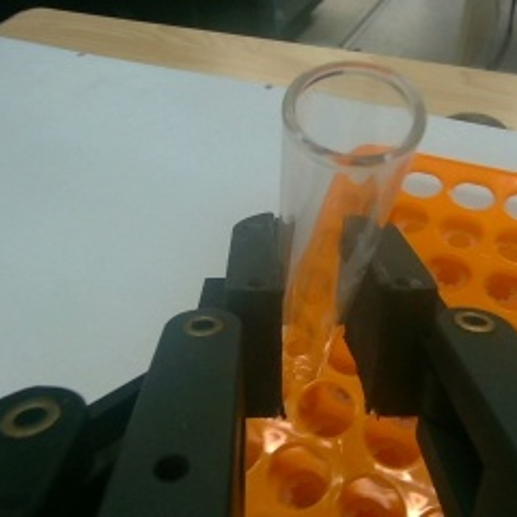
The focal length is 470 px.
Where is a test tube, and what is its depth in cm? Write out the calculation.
Location: (352, 110)
Endpoints: (349, 299), (355, 62)
Span in the image = √((355 − 349)² + (299 − 62)²) = 237 px
Actual span ≈ 4.1 cm
Distance from the camera = focal length × actual span ÷ span in the image = 470 × 4.1 ÷ 237 = 8.1 cm
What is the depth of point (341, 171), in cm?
6.4
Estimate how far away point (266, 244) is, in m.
0.093
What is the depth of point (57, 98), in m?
0.389
